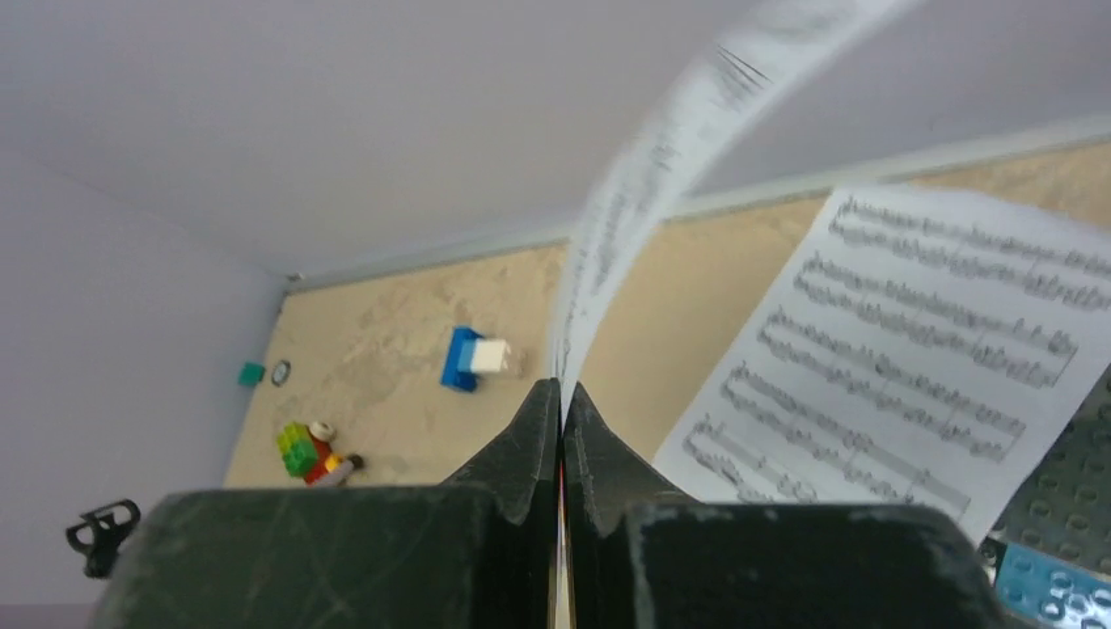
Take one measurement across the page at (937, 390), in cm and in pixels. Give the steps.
True span ~ 20.5 cm
Edges: (775, 281), (1038, 459)
Span in pixels = sqrt((1038 - 775)**2 + (459 - 281)**2) = 318 px
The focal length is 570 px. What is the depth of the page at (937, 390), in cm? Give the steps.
Depth = focal length * true span / span in pixels = 570 * 20.5 / 318 = 36.7 cm
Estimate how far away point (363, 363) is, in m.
0.72
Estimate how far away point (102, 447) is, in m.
0.72
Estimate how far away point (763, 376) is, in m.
0.44
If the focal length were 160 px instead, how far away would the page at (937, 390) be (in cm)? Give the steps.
Depth = focal length * true span / span in pixels = 160 * 20.5 / 318 = 10.3 cm
